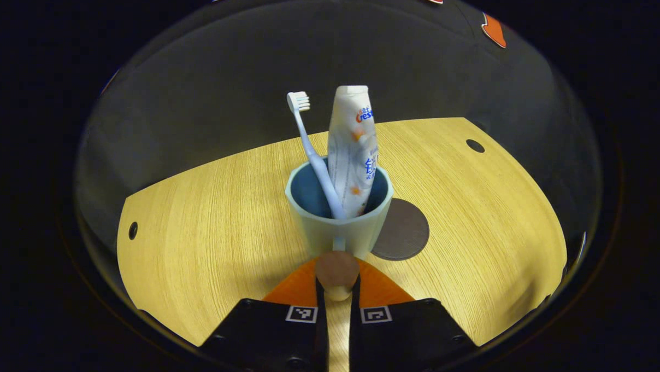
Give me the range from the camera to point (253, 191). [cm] 25.7 centimeters
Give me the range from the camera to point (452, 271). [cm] 16.2 centimeters
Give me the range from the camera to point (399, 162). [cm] 28.2 centimeters
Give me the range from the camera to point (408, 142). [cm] 31.4 centimeters
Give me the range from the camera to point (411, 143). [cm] 31.1 centimeters
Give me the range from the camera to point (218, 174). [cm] 28.3 centimeters
